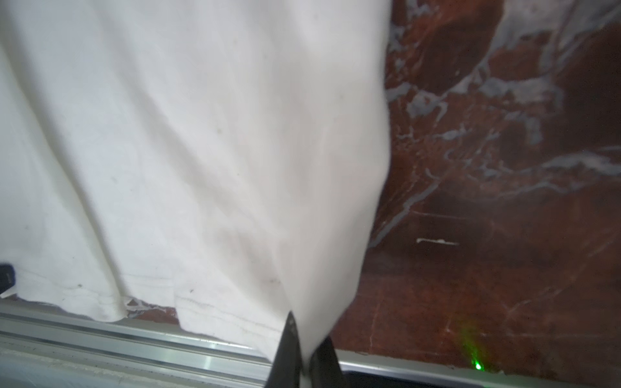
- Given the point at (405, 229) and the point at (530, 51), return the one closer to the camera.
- The point at (530, 51).
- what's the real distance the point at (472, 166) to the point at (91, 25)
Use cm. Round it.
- 15 cm.
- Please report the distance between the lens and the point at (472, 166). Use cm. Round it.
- 8 cm.
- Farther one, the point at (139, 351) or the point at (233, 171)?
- The point at (139, 351).
